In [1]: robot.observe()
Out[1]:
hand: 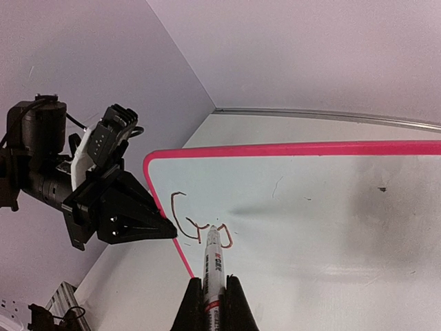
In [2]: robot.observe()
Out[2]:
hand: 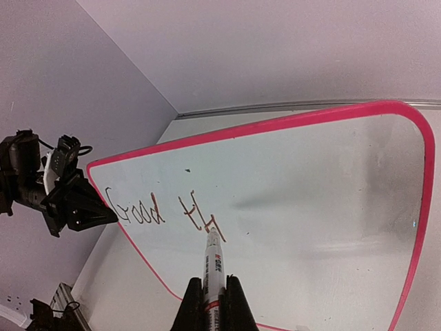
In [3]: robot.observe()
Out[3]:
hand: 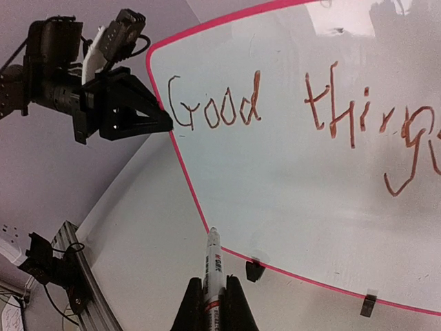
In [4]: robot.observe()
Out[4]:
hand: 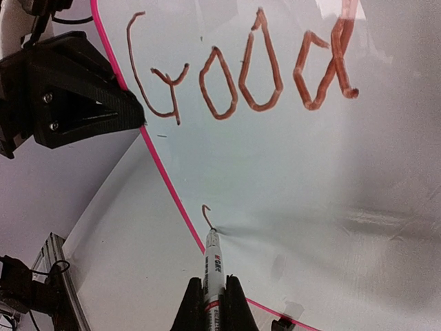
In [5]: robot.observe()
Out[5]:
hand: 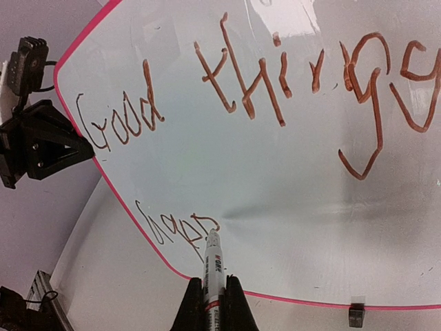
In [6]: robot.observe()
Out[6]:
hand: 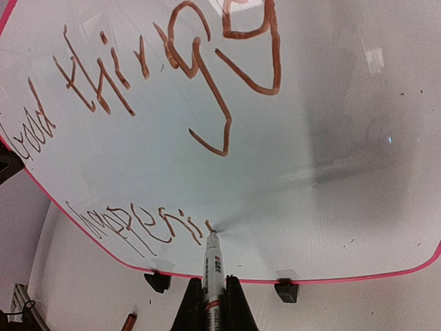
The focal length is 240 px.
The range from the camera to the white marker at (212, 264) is 10.7 centimeters.
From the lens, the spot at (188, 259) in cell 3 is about 37.4 centimeters away.
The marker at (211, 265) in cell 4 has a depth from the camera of 10.1 centimeters.
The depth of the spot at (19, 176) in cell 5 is 19.8 centimeters.
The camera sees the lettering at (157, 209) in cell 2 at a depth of 23.7 centimeters.
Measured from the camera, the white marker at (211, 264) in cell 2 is 10.5 centimeters away.
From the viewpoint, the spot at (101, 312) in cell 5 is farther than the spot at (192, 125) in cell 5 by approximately 20.5 centimeters.
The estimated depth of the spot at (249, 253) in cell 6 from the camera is 17.2 centimeters.
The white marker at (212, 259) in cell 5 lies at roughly 11.2 centimeters from the camera.
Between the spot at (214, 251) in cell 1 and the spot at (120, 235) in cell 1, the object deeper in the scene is the spot at (120, 235) in cell 1.
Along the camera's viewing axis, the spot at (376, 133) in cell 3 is 12.7 centimeters out.
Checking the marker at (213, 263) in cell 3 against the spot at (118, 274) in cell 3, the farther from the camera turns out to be the spot at (118, 274) in cell 3.
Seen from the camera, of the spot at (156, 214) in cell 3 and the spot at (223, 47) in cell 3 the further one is the spot at (156, 214) in cell 3.
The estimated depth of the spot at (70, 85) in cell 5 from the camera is 17.3 centimeters.
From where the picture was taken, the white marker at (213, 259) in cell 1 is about 11.0 centimeters away.
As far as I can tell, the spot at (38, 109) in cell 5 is 20.6 centimeters from the camera.
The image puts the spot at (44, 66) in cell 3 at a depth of 22.8 centimeters.
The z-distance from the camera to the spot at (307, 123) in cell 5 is 10.6 centimeters.
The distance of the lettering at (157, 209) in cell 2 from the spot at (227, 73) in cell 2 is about 47.5 centimeters.
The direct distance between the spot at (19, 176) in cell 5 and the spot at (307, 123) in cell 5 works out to 27.5 centimeters.
